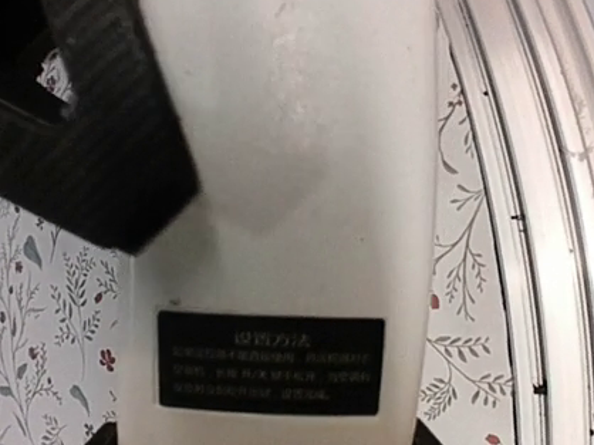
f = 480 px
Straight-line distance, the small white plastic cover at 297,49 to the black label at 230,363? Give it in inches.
2
